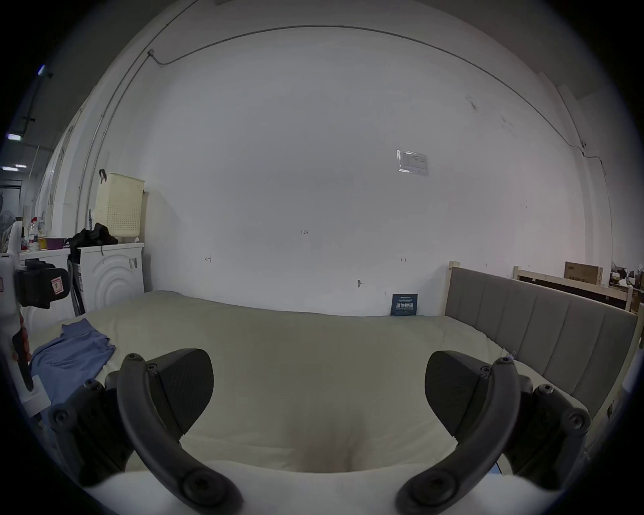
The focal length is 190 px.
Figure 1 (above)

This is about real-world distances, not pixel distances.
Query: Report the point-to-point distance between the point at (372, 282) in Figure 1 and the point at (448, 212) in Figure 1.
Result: The point at (372, 282) in Figure 1 and the point at (448, 212) in Figure 1 sit about 71 cm from each other.
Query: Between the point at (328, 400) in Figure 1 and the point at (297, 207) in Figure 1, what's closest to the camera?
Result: Out of the point at (328, 400) in Figure 1 and the point at (297, 207) in Figure 1, closest to the camera is the point at (328, 400) in Figure 1.
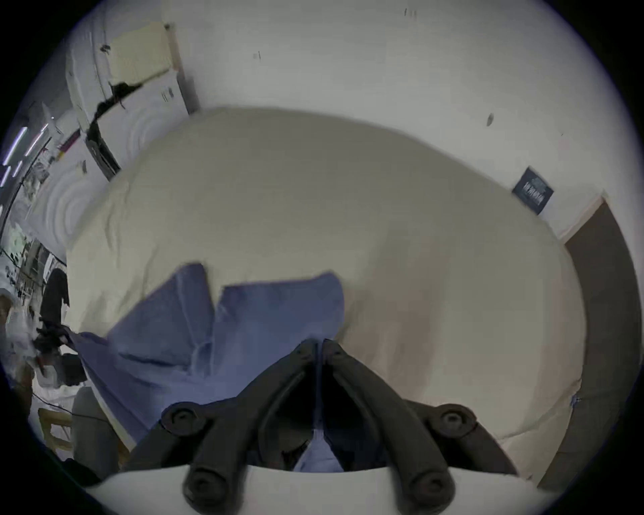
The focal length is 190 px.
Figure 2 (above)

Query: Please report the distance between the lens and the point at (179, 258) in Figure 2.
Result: The distance from the camera to the point at (179, 258) in Figure 2 is 29 cm.
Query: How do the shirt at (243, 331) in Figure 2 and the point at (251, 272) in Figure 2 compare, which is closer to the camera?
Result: Looking at the shirt at (243, 331) in Figure 2 and the point at (251, 272) in Figure 2, what sits nearer the lens is the shirt at (243, 331) in Figure 2.
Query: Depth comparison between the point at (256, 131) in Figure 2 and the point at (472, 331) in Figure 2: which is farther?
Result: Comparing the point at (256, 131) in Figure 2 with the point at (472, 331) in Figure 2, the object at greater depth is the point at (256, 131) in Figure 2.
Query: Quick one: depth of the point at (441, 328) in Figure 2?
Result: In camera coordinates, the point at (441, 328) in Figure 2 has a depth of 23 cm.
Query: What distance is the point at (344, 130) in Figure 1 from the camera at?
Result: From where the picture was taken, the point at (344, 130) in Figure 1 is about 105 cm away.
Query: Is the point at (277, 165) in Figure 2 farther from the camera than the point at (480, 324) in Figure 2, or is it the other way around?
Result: Of the two, the point at (277, 165) in Figure 2 and the point at (480, 324) in Figure 2, the farther is the point at (277, 165) in Figure 2.
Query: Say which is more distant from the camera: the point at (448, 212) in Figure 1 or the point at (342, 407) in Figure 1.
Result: Out of the point at (448, 212) in Figure 1 and the point at (342, 407) in Figure 1, the one further from the camera is the point at (448, 212) in Figure 1.
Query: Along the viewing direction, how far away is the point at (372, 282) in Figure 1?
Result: From where the picture was taken, the point at (372, 282) in Figure 1 is about 112 cm away.
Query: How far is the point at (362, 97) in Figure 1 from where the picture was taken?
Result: From the look of it, the point at (362, 97) in Figure 1 is 102 cm from the camera.
